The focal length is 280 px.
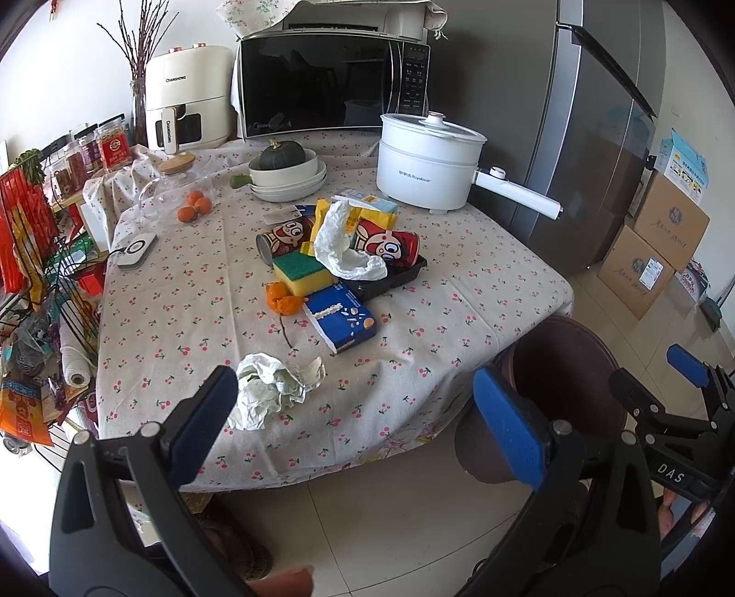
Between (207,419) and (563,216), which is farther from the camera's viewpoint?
(563,216)

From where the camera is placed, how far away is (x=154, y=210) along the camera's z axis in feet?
1.694

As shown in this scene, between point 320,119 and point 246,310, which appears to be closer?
point 246,310

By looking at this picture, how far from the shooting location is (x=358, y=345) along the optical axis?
0.319 metres

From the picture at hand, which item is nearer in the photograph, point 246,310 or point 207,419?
point 207,419

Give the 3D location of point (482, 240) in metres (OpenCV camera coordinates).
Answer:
(0.245, -0.094, 0.500)

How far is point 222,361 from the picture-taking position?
0.287m

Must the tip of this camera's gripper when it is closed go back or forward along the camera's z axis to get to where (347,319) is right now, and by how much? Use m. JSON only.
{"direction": "forward", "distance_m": 0.184}

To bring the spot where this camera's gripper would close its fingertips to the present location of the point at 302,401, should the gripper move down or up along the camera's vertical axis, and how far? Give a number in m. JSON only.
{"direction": "down", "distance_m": 0.066}

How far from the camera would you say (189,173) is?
1.793 ft

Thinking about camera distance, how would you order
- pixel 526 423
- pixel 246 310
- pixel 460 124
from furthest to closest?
pixel 460 124 > pixel 246 310 > pixel 526 423

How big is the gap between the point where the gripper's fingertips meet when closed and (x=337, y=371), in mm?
171

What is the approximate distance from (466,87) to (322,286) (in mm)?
746

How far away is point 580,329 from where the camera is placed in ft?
1.230

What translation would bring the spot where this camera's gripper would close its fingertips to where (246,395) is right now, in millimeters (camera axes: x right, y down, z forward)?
(-96, 59, 94)

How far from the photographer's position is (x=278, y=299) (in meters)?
0.320

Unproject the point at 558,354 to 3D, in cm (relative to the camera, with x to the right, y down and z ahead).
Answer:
(38.1, 12.3, 41.9)

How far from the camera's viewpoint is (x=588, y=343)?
1.211 ft

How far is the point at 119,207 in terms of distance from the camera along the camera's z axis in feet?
1.684

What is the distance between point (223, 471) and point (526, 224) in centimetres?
76.2

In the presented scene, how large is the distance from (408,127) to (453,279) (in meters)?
0.294

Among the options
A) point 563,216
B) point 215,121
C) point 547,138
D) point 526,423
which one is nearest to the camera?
point 526,423

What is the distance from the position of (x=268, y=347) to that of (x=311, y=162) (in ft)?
1.284

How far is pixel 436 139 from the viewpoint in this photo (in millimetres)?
448

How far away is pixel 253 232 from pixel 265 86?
1.083 feet

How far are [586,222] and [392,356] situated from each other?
0.869m

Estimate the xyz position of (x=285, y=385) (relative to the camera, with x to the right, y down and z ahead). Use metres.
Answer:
(-0.059, 0.082, 0.227)
